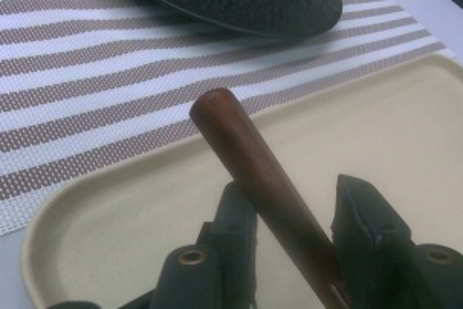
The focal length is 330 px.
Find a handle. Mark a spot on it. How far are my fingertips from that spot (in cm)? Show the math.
Where the fingertips would meet: at (292, 205), depth ≈ 11.4 cm
Handle: at (262, 164), depth ≈ 8.5 cm
Forward = object depth − fingertip depth = 8.5 − 11.4 = -2.9 cm
Right of the fingertips ≈ -1.0 cm
Down from the fingertips ≈ -1.2 cm
Straight-line distance = √(forward² + right² + down²) = √((-2.9)² + (-1.0)² + (-1.2)²) = 3.3 cm
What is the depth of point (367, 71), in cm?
28.4
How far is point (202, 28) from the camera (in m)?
0.237
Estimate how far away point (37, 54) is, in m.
0.176
